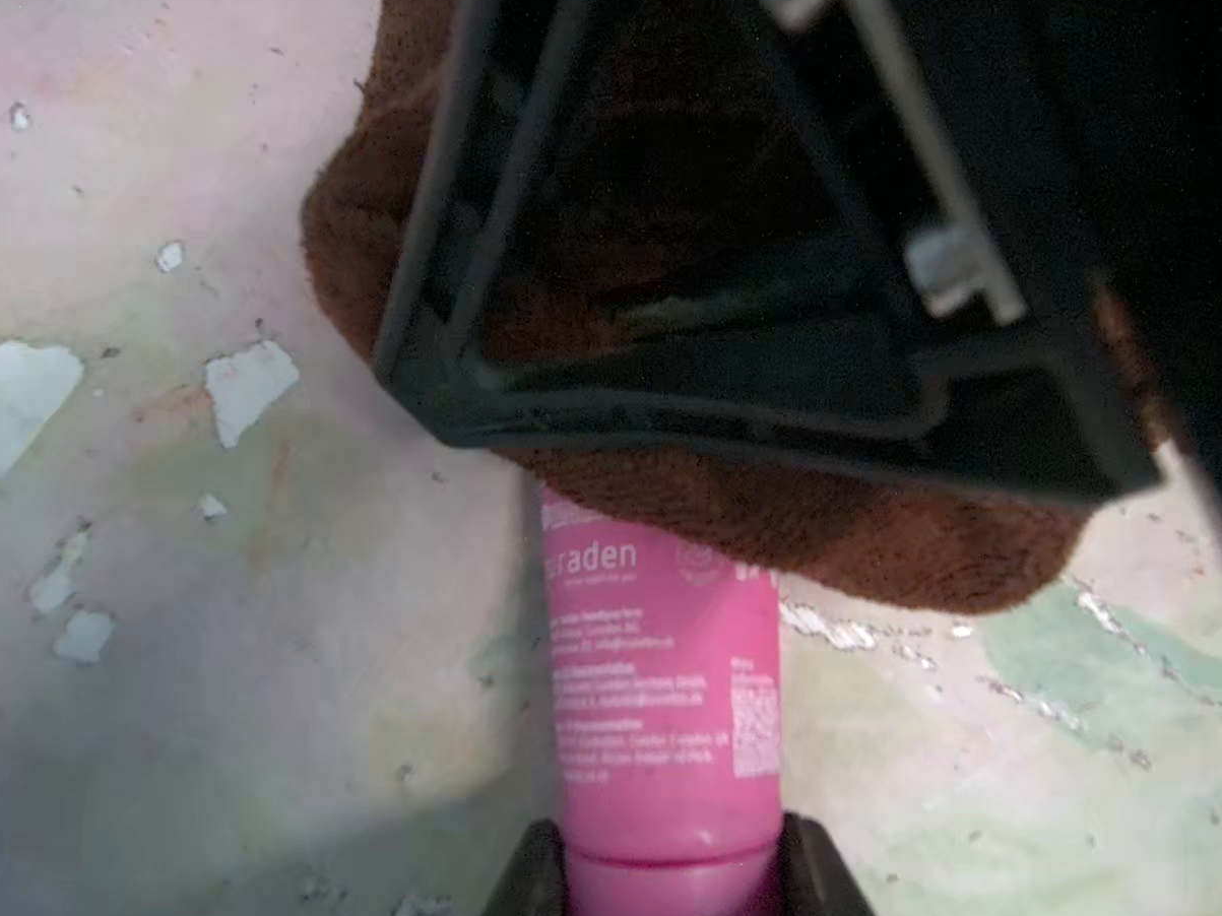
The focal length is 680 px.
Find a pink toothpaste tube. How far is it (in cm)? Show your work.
Pixel: (663, 616)
Opposite edges: (558, 752), (780, 744)
Size in pixels = √((780 − 558)² + (752 − 744)²) = 222 px
True size ≈ 2.9 cm
Distance from the camera = focal length × true size ÷ size in pixels = 680 × 2.9 ÷ 222 = 8.9 cm
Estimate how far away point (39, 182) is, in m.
0.111
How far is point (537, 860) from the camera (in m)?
0.084
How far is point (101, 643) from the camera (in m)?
0.099
